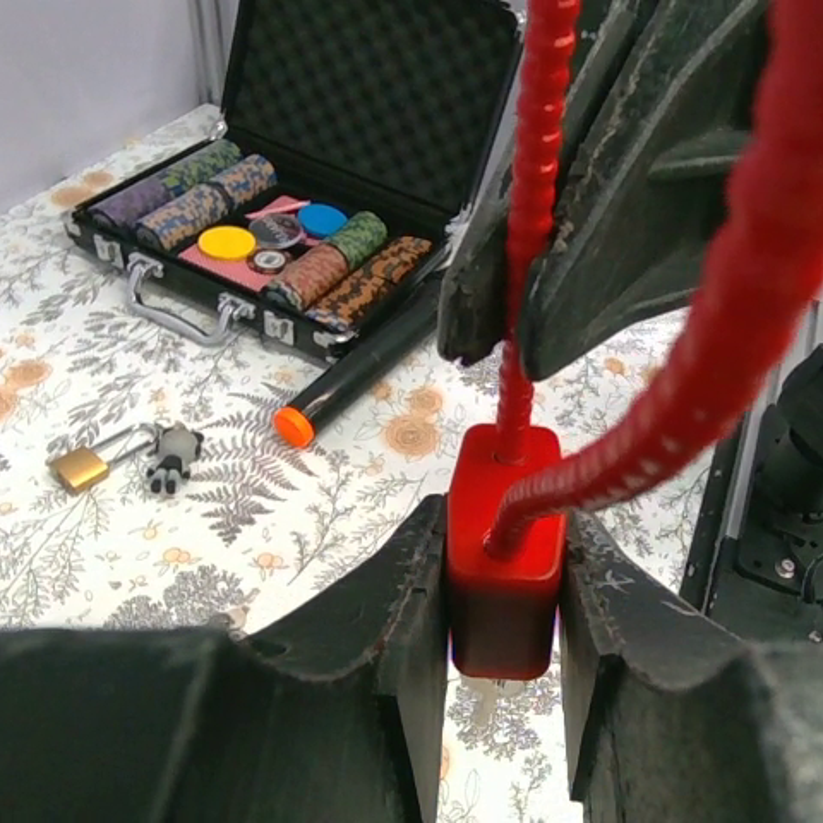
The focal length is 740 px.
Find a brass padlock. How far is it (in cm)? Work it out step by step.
Position in the image: (79, 470)
Edges: (58, 480), (156, 431)
Size in pixels = √((156 - 58)² + (480 - 431)²) = 110 px
Real size ≈ 7.3 cm
Depth = focal length · real size / size in pixels = 740 · 7.3 / 110 = 49.1 cm
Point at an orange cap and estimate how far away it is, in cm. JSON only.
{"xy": [290, 424], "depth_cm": 54.7}
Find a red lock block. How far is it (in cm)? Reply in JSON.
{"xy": [503, 590], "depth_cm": 10.9}
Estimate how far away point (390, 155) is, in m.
0.757
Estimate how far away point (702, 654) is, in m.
0.074
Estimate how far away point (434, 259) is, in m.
0.713
